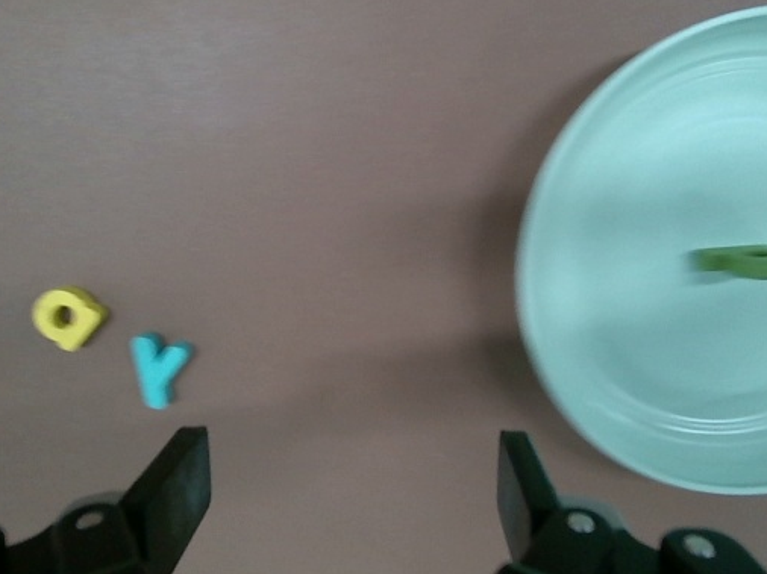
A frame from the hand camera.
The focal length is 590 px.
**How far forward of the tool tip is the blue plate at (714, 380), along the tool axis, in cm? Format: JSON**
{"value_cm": 9.7}

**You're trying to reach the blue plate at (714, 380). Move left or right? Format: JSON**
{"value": "right"}

